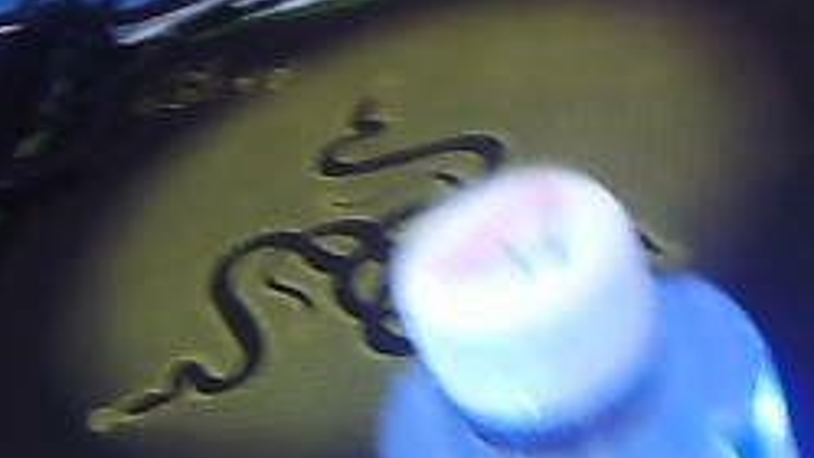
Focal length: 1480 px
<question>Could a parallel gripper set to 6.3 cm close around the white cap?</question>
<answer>Yes.</answer>
